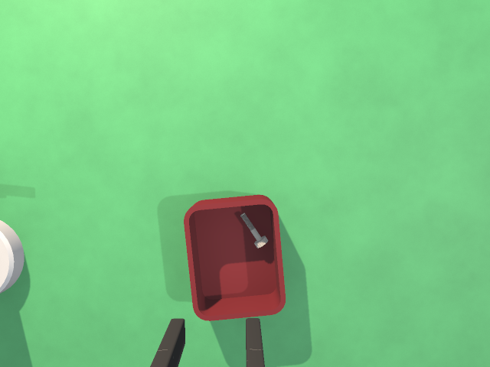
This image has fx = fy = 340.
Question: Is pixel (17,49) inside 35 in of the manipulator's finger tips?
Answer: yep

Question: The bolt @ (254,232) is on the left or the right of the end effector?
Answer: Hmm, right.

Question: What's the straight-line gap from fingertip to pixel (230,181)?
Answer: It measures 25.5 cm.

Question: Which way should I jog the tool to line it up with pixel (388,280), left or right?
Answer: I'd say right.

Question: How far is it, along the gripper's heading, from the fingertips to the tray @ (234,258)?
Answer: That'd be 24.9 cm.

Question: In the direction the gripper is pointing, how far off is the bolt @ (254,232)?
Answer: Around 23.9 cm forward.

